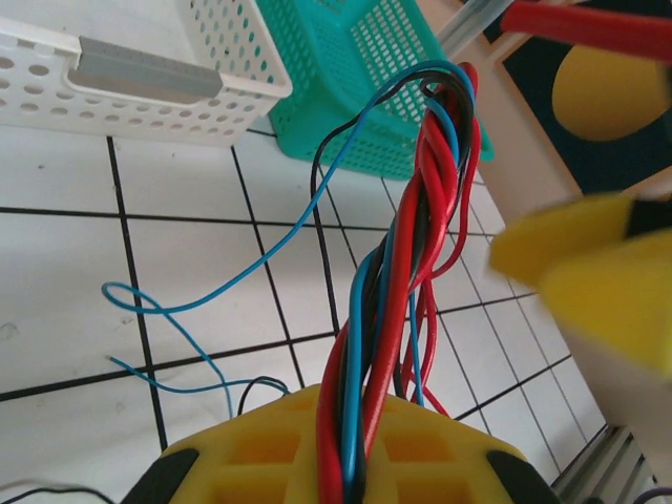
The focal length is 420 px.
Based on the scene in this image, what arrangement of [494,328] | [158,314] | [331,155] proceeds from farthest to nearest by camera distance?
1. [494,328]
2. [331,155]
3. [158,314]

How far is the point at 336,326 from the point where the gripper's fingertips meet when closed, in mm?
243

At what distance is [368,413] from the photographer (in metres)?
0.06

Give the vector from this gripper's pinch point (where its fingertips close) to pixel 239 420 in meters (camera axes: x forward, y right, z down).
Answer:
(-0.020, -0.018, -0.004)

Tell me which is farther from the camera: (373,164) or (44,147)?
(373,164)

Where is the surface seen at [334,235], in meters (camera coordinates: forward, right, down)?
(0.391, 0.000, -0.018)

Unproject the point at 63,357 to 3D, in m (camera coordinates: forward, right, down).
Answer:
(0.209, -0.138, 0.053)

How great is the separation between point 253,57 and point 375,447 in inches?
12.95

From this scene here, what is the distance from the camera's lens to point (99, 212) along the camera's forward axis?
25.6 cm

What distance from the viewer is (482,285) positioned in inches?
21.01

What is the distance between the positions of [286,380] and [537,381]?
1.199ft

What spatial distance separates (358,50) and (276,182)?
0.33 m

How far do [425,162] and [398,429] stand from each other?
0.05 meters

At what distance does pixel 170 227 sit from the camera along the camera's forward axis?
28.4 cm

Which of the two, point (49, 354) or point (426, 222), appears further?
point (49, 354)

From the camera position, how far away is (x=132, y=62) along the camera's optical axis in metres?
0.22

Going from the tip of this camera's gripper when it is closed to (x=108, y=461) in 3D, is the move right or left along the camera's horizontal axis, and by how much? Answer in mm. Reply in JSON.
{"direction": "left", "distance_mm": 112}

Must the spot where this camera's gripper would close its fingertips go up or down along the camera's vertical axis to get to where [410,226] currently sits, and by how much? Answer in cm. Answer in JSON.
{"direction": "up", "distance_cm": 3.9}

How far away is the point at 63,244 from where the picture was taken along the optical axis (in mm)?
234

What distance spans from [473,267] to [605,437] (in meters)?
0.30

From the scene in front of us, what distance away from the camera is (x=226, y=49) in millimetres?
351

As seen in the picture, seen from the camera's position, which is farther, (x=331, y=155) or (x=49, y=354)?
(x=331, y=155)

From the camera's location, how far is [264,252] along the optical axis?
0.33m

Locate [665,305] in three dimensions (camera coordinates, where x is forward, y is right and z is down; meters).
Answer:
(0.107, 0.086, 0.013)

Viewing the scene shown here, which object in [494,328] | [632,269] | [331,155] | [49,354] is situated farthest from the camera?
[494,328]

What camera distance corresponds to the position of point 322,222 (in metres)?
0.39

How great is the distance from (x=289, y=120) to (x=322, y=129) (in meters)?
0.04
